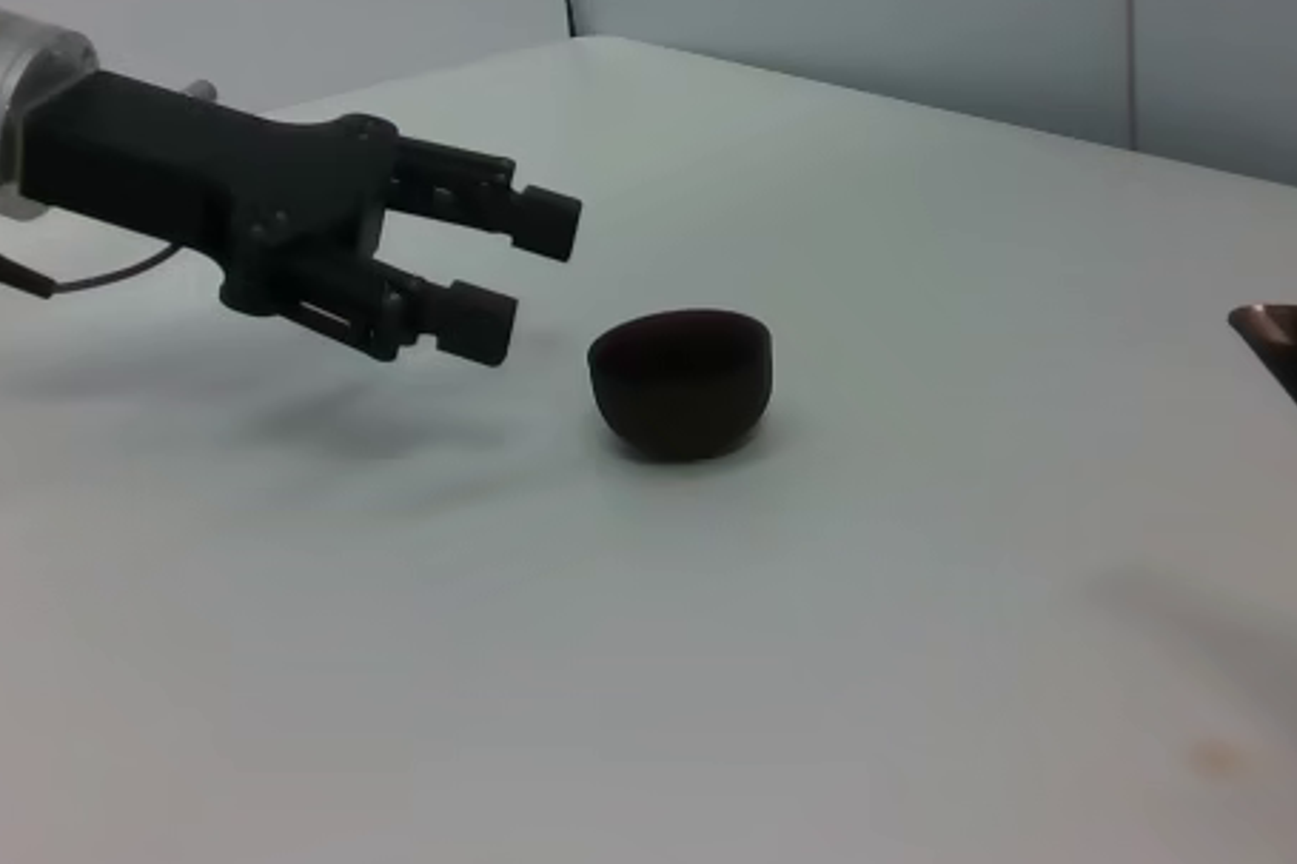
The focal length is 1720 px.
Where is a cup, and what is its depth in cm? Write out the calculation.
Location: (682, 380)
Endpoints: (594, 386), (771, 386)
Size in the image = 771 - 594 = 177 px
True size ~ 4.8 cm
Distance = focal length * true size / size in the image = 1720 * 4.8 / 177 = 46.6 cm
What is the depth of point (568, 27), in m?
0.992
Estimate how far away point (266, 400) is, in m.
0.538
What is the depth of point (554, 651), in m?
0.386
